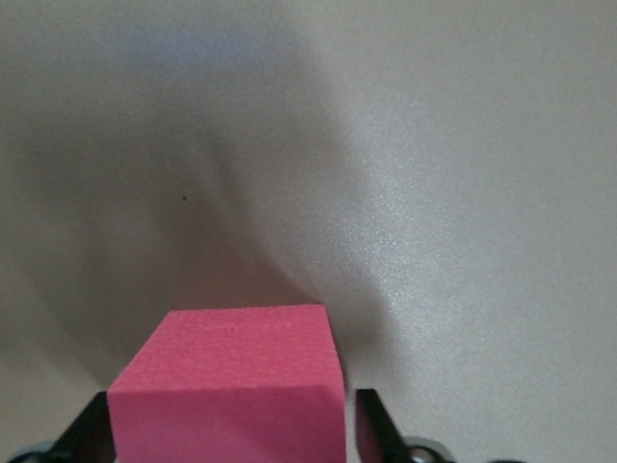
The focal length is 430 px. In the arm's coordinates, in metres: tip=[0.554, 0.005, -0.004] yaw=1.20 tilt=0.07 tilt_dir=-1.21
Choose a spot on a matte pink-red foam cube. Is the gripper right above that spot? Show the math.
Matte pink-red foam cube: pixel (227, 406)
Where the gripper would land: (238, 398)
Gap right in the picture ~ 0.004 m
Gap up in the picture ~ 0.031 m
Picture right, in the arm's axes = (cos(yaw), sin(yaw)) = (cos(1.20), sin(1.20)) = (0.362, 0.932)
Picture up, in the arm's axes = (-sin(yaw), cos(yaw)) = (-0.932, 0.362)
Move = gap right * picture right + gap up * picture up = 0.004 * (0.362, 0.932) + 0.031 * (-0.932, 0.362) = (-0.027, 0.015) m
New position = tip + move = (0.554, 0.005) + (-0.027, 0.015) = (0.527, 0.020) m
Distance to move = sqrt((-0.027)**2 + 0.015**2) = 0.031 m
Lined up (within 0.02 m)? 0.031 >= 0.02, so no
